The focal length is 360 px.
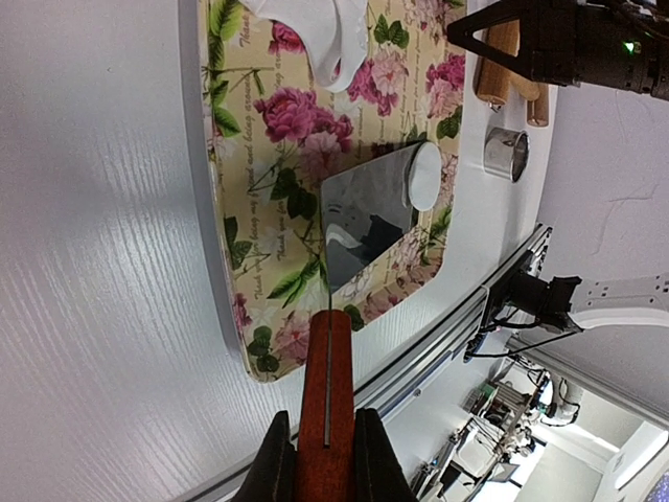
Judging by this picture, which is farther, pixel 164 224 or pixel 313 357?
pixel 164 224

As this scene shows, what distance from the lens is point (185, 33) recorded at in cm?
12.5

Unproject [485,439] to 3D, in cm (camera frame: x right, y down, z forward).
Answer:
(149.4, 182.2, 275.7)

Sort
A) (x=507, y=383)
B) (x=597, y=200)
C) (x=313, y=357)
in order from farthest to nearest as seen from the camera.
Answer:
(x=507, y=383) → (x=597, y=200) → (x=313, y=357)

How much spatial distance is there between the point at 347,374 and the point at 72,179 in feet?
0.415

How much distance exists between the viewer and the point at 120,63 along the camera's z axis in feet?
0.369

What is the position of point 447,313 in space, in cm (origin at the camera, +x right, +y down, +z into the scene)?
(15.8, 8.9, 43.6)

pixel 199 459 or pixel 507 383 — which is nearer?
pixel 199 459

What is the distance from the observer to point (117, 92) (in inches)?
4.58

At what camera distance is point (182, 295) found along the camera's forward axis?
17.1 cm

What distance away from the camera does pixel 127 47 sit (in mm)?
111

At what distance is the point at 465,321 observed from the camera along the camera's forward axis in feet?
1.535

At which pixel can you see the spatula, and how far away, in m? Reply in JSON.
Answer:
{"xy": [362, 204], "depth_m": 0.220}

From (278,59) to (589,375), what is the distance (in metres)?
0.880

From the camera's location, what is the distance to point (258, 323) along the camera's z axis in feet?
0.688

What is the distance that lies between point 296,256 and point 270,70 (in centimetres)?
10.7

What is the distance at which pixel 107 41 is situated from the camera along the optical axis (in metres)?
0.105

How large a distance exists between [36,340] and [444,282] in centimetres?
37.8
